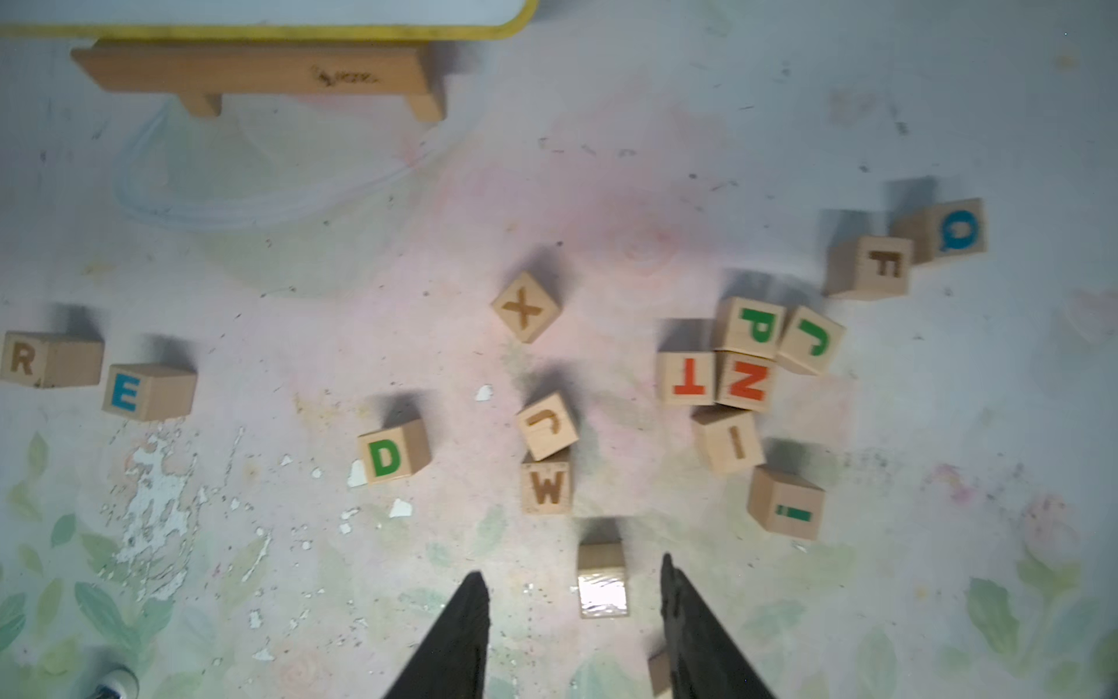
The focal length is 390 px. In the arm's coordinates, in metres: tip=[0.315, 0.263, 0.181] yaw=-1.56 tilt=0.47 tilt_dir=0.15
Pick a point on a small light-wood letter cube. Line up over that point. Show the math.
Small light-wood letter cube: pixel (526, 307)
Going straight down, the gripper lands at: (582, 441)
Offset right in the image ≈ -0.033 m
Offset up in the image ≈ 0.080 m
Image right, in the arm's axes = (cos(yaw), sin(yaw)) = (cos(-1.56), sin(-1.56)) = (0.011, -1.000)
Image up, in the arm's axes = (-sin(yaw), cos(yaw)) = (1.000, 0.011)
Move = offset right × image right + offset up × image up = -0.033 × (0.011, -1.000) + 0.080 × (1.000, 0.011) = (0.080, 0.034) m
Target = tip + move = (0.315, 0.263) + (0.080, 0.034) = (0.395, 0.297) m
Distance to move = √(0.080² + 0.034²) = 0.087 m
Lined up before the move (within 0.02 m)? 0.087 ≥ 0.02, so no
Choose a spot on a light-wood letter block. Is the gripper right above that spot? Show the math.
Light-wood letter block: pixel (149, 391)
Going straight down, the gripper lands at: (582, 441)
Offset right in the image ≈ -0.279 m
Offset up in the image ≈ 0.031 m
Image right, in the arm's axes = (cos(yaw), sin(yaw)) = (cos(-1.56), sin(-1.56)) = (0.011, -1.000)
Image up, in the arm's axes = (-sin(yaw), cos(yaw)) = (1.000, 0.011)
Move = offset right × image right + offset up × image up = -0.279 × (0.011, -1.000) + 0.031 × (1.000, 0.011) = (0.028, 0.279) m
Target = tip + move = (0.315, 0.263) + (0.028, 0.279) = (0.343, 0.542) m
Distance to move = √(0.028² + 0.279²) = 0.280 m
Lined up (within 0.02 m)? 0.280 ≥ 0.02, so no
